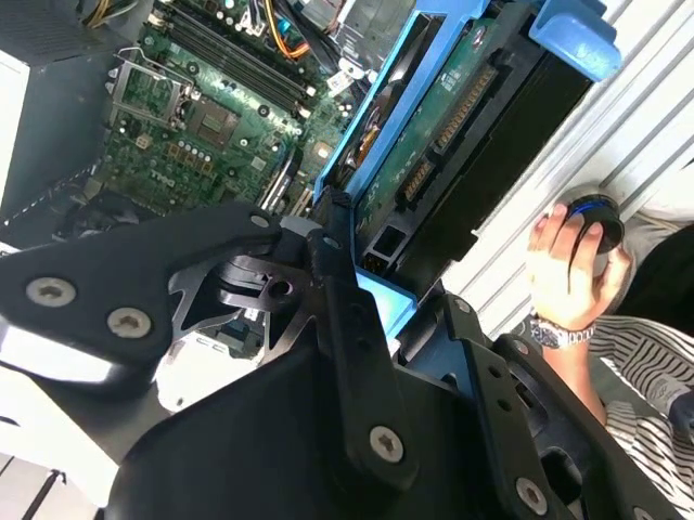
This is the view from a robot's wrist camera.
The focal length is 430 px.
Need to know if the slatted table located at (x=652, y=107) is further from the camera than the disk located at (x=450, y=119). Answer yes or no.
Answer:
Yes
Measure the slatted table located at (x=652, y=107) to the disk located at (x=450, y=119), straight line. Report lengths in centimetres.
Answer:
44.4 centimetres
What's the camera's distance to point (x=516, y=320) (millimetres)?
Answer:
576 millimetres
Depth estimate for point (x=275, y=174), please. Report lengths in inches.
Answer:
15.0 inches
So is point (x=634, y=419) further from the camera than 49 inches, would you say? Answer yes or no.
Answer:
No
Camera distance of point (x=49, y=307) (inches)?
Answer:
2.5 inches
